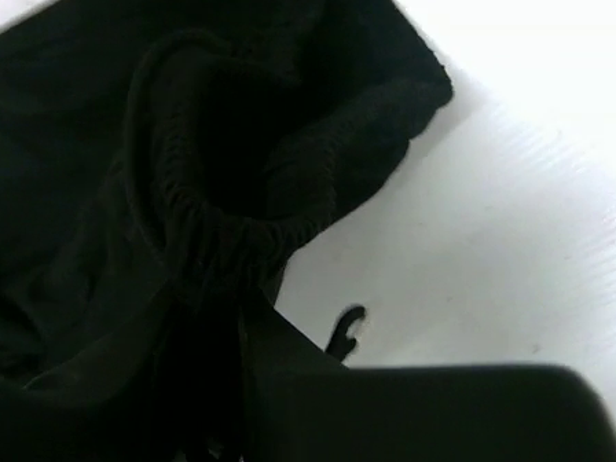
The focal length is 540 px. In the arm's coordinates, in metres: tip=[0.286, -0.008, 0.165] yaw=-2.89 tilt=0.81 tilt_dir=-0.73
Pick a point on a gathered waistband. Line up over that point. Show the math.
Gathered waistband: at (202, 215)
Where the gripper would land: (350, 195)
Error right in the image ≈ 0.011 m, ignoring height (the point only appears left of the landing spot because of the viewpoint)
Error up in the image ≈ 0.022 m, ignoring height (the point only appears below the landing spot because of the viewpoint)
Image right, in the arm's axes = (cos(yaw), sin(yaw)) = (cos(-2.89), sin(-2.89)) = (-0.969, -0.249)
Image up, in the arm's axes = (-sin(yaw), cos(yaw)) = (0.249, -0.969)
Move = error right · image right + error up · image up = 0.011 · (-0.969, -0.249) + 0.022 · (0.249, -0.969) = (-0.005, -0.024) m
New position = tip + move = (0.286, -0.008) + (-0.005, -0.024) = (0.281, -0.032) m
Length of the move = √((-0.005)² + (-0.024)²) = 0.025 m
Lined up already (within 0.02 m)? 0.025 ≥ 0.02, so no
